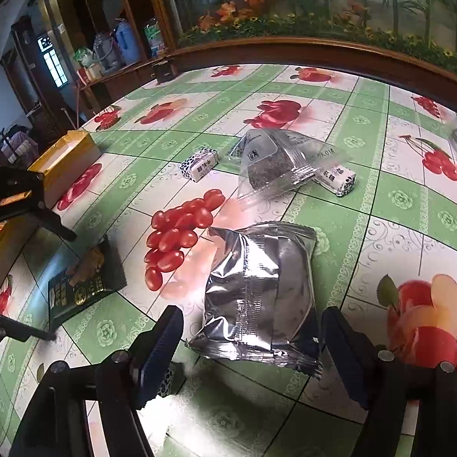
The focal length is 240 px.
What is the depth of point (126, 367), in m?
0.064
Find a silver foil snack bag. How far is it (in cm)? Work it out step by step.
Location: (260, 294)
Endpoints: (205, 282), (315, 301)
Size in the image = √((315 − 205)² + (301 − 282)²) = 112 px
Actual size ≈ 5.8 cm
Depth = focal length × actual size / size in the image = 240 × 5.8 / 112 = 12.4 cm
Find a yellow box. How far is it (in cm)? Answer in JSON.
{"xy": [66, 164], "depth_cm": 23.3}
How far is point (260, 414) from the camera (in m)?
0.102
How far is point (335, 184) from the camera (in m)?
0.167
